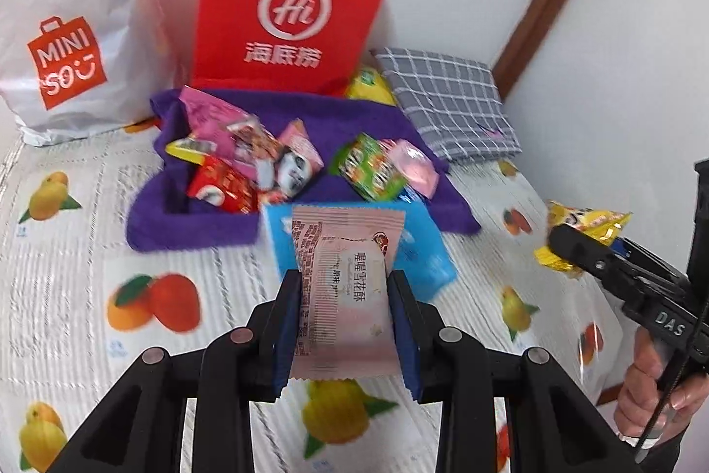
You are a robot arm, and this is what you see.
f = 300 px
1. Would you say the green packet at (362, 161) is wider than 3.1 cm?
yep
2. Check the length of the green packet at (362, 161). (in centimetres)
8.1 cm
3. Which one's further back, the green packet at (362, 161) or the purple cloth at (163, 218)?
the green packet
4. Estimate the distance between the camera and the pale pink snack packet at (345, 249). (in centimetres)
12.7 cm
